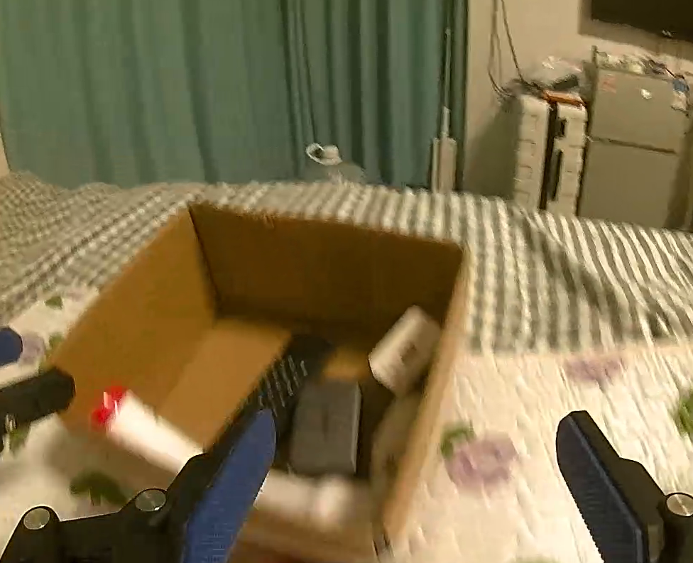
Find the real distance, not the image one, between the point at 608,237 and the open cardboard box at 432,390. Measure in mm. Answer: 379
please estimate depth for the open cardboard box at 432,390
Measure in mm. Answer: 187
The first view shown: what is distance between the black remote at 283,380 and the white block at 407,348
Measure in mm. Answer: 95
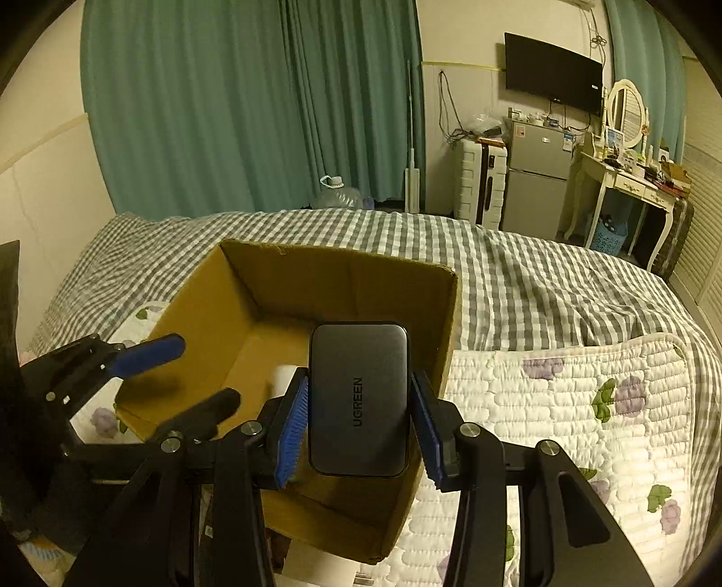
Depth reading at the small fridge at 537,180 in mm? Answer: 1277
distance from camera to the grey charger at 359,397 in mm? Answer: 104
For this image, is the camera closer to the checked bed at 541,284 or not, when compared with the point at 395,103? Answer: yes
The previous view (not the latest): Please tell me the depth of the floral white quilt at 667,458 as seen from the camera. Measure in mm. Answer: 218
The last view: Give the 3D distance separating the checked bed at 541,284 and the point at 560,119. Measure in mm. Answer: 1881
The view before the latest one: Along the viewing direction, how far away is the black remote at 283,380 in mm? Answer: 304
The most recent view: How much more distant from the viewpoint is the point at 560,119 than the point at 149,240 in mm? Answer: 675
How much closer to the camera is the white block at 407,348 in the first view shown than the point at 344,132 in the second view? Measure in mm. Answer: 1560
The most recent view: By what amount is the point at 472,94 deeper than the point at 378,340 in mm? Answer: 1228
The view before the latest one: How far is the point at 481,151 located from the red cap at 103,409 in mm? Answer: 2087
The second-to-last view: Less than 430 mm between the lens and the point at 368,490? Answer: yes
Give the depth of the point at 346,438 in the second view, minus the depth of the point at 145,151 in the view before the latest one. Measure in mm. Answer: -1235
